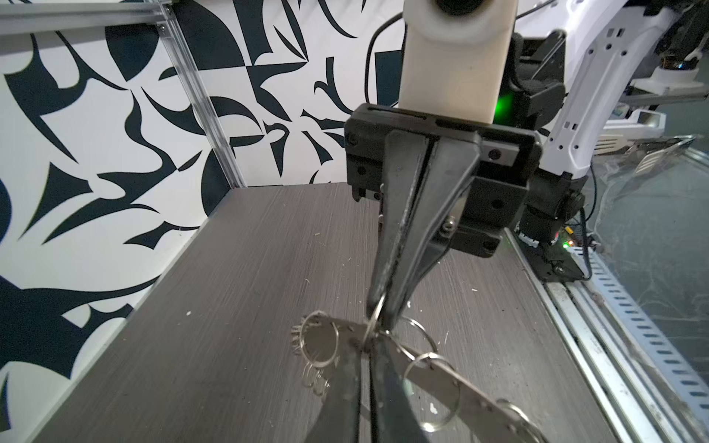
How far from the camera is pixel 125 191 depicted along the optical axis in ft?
1.594

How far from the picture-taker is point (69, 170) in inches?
15.88

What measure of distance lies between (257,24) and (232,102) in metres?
0.197

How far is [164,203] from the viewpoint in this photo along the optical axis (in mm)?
566

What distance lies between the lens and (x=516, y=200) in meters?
0.131

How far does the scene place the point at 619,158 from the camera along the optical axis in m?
0.665

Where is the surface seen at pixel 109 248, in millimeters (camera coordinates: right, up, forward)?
(-463, -63, 451)

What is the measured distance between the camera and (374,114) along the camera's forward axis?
5.29 inches

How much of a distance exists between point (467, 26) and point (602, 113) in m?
0.379

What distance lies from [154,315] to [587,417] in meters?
0.654

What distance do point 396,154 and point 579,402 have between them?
1.256ft

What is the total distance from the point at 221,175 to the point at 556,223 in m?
0.839

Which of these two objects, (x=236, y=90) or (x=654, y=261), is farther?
(x=236, y=90)

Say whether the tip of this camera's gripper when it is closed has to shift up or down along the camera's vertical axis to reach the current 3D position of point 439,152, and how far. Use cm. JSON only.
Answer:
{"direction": "up", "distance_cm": 7.6}

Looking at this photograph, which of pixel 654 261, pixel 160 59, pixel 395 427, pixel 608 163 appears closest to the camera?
pixel 395 427

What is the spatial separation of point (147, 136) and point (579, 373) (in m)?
0.848

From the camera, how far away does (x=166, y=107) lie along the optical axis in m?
0.581

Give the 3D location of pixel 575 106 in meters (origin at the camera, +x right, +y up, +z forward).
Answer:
(0.294, 0.137, 0.341)

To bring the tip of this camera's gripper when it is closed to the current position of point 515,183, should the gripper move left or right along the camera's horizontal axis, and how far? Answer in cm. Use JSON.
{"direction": "right", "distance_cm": 8.1}

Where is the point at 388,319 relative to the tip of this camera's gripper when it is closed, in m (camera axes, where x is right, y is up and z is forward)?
(0.010, 0.016, -0.008)

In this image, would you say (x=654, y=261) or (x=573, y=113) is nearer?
(x=573, y=113)

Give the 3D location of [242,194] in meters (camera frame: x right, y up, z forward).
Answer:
(-0.357, 0.049, 0.730)

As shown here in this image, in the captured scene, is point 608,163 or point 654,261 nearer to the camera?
point 654,261

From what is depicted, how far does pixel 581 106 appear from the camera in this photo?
338 millimetres

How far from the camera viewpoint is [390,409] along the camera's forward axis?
2.44 inches

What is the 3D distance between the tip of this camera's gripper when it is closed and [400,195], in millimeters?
60

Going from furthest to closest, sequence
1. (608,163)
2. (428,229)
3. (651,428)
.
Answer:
(608,163), (651,428), (428,229)
